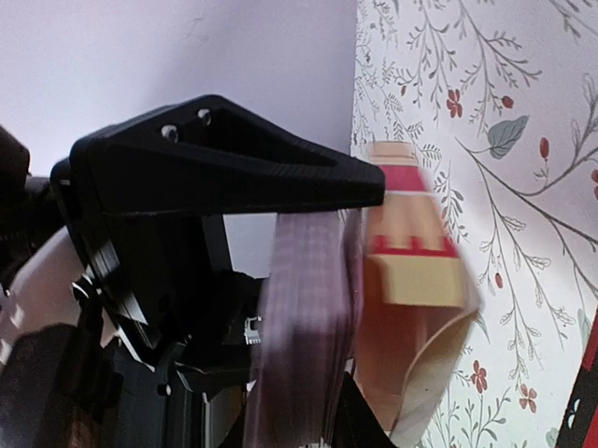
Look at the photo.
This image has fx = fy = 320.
Say the depth of point column 376, row 173. Reply in plain English.
=> Roughly 9.5cm.
Using depth, how far is point column 178, row 67 from point column 56, row 167? Reply in plain English.
=> Best guess: 38.8cm.
Point column 178, row 67 or point column 145, row 329, farther from camera? Reply in plain English.
=> I'd go with point column 178, row 67.
Not the pixel distance, the real one: how far is point column 376, row 173 from point column 145, row 329? Reply in plain English.
=> Best guess: 11.1cm.
Give the 3D distance separating point column 505, row 240 and point column 64, row 96. Reply in plain English.
=> Straight line: 57.8cm.
In this picture, how far from the camera is point column 56, row 167? Reply in plain English.
=> Roughly 8.1cm.
Find the distance between point column 64, row 96 and the camera. Reply in plain English.
=> Somewhere near 38.6cm.
depth of point column 527, row 40
Reply in plain English.
=> Around 9.4cm.
